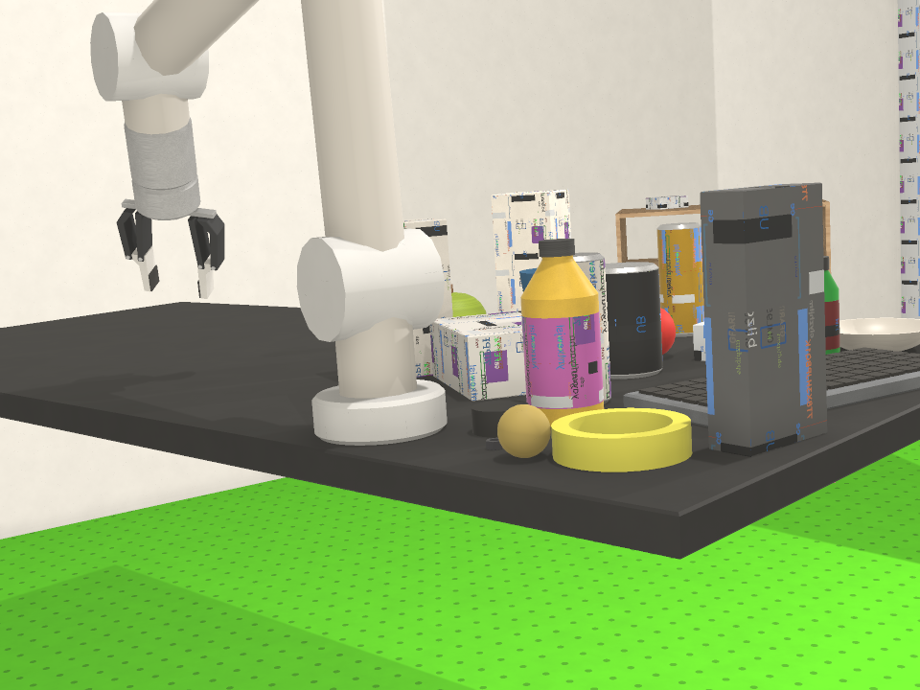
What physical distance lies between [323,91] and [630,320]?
39.2cm

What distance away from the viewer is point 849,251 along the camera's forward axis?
4993mm

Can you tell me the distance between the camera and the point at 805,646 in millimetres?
2124

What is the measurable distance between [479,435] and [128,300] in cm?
250.0

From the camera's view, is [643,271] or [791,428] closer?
[791,428]

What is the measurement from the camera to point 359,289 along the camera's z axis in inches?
36.94

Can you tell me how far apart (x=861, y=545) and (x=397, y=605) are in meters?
1.042

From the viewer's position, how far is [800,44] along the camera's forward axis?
4.717 meters

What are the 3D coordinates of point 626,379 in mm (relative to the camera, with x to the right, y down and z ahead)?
(164, 34, 1169)

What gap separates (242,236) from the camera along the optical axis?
3450mm

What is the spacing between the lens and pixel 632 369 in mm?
1169

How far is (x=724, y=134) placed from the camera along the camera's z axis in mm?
4519

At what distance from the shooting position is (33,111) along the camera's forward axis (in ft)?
10.144

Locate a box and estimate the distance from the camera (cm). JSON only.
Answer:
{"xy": [764, 316], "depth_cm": 83.8}

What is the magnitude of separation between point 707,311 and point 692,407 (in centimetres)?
12.8

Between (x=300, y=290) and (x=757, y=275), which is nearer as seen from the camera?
(x=757, y=275)

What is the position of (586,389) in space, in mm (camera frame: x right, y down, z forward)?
(105, 37, 978)

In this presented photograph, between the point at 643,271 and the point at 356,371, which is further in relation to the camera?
the point at 643,271

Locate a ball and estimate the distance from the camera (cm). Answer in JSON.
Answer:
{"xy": [523, 430], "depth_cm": 86.2}
